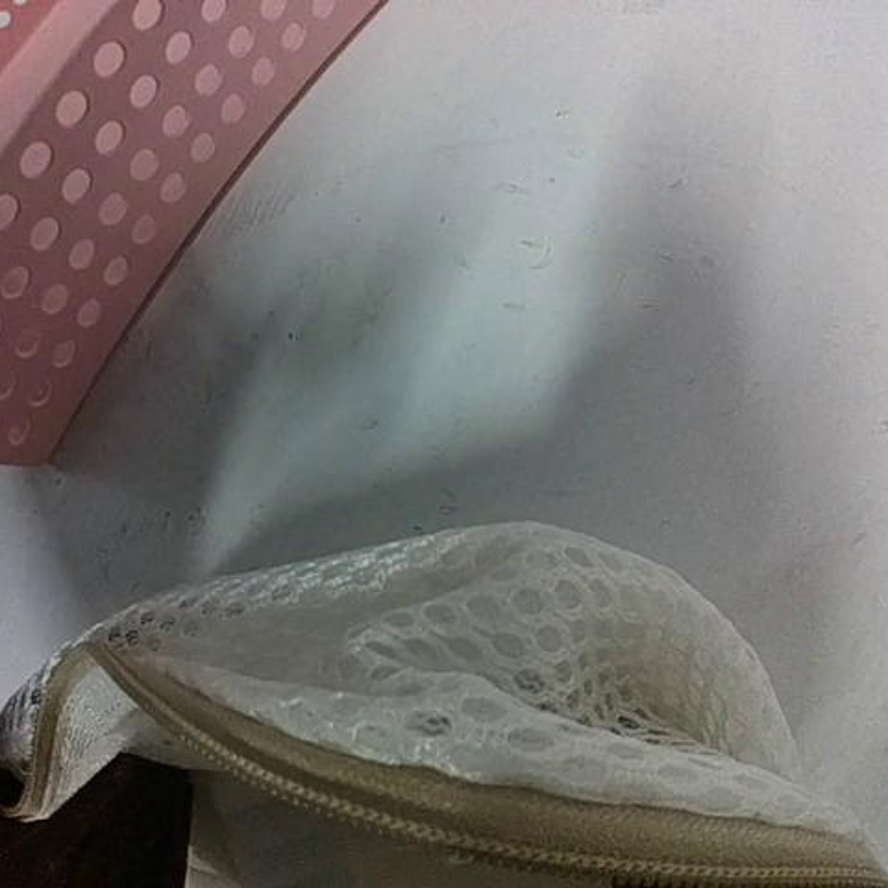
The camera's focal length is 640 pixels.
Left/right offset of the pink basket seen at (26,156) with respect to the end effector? left 8.6 centimetres
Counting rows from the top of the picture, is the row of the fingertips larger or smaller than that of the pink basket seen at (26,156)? larger
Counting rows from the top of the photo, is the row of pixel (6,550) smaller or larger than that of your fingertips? smaller
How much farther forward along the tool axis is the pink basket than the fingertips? 7.6 centimetres
